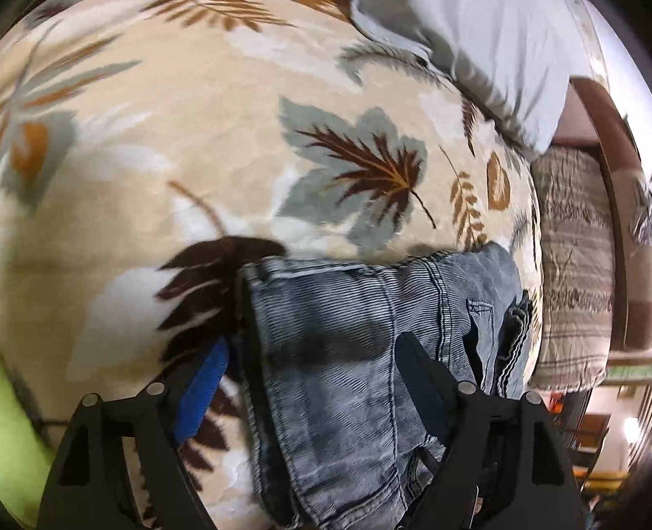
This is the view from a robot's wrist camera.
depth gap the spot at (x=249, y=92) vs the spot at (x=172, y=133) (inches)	0.9
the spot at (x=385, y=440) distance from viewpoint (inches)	4.6
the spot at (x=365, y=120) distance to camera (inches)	7.1
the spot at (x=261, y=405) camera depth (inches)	3.9
